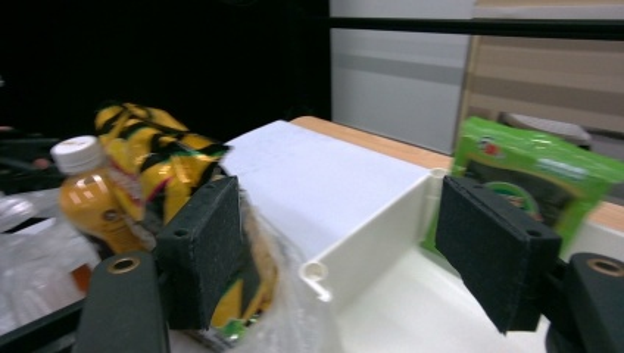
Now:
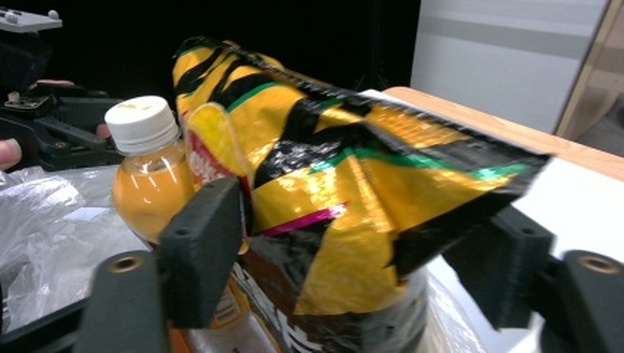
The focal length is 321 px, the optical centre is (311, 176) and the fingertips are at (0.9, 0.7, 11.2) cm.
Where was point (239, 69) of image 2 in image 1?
[130, 120]
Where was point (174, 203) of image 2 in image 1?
[103, 203]
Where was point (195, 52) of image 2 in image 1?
[109, 109]
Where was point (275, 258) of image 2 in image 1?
[152, 209]
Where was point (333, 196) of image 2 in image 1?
[168, 173]
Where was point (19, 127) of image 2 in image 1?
out of view
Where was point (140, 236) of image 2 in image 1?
[82, 230]
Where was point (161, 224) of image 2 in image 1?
[96, 218]
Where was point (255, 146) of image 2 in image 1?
[136, 157]
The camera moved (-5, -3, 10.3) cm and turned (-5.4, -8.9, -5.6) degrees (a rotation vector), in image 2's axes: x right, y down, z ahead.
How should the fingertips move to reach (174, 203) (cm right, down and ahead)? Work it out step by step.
In image 1: (103, 203)
Lens distortion: small
With the camera's turn undone = (103, 203) rotated by (5.4, 8.9, 5.6) degrees = (168, 155)
Parallax in y = 155 - 203 = -48 px
Pixels from centre = 155 - 176 = -21 px
Depth = (focal length * move down - pixels from centre * move ahead) / parallax = (321 * (-3) - (-21) * 10.3) / (-48) = (-963 - (-216.3)) / (-48) = -746.7 / (-48) = 15.6 cm
Right of the camera = (x - centre x) * depth / focal length = (174 - 311) * 15.6 / 321 = -6.7 cm
Down from the camera = (y - centre y) * depth / focal length = (203 - 176) * 15.6 / 321 = 1.3 cm
From the fingertips = (right, down, depth) - fingertips = (-6.7, 1.3, 15.6) - (0.9, 0.7, 11.2) = (-7.6, 0.6, 4.4) cm
Would closing now pinch that exact spot? no
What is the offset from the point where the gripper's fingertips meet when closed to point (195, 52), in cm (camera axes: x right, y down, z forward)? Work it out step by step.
In image 1: (109, 109)
Lens distortion: small, but there's too little parallax to triangulate reliably
Depth by eye: about 14.1 cm
Right of the camera = (x - centre x) * depth / focal length = (195 - 311) * 14.1 / 321 = -5.1 cm
Down from the camera = (y - centre y) * depth / focal length = (52 - 176) * 14.1 / 321 = -5.4 cm
From the fingertips = (right, down, depth) - fingertips = (-5.1, -5.4, 14.1) - (0.9, 0.7, 11.2) = (-6.0, -6.1, 2.9) cm
Would closing now pinch that exact spot? no
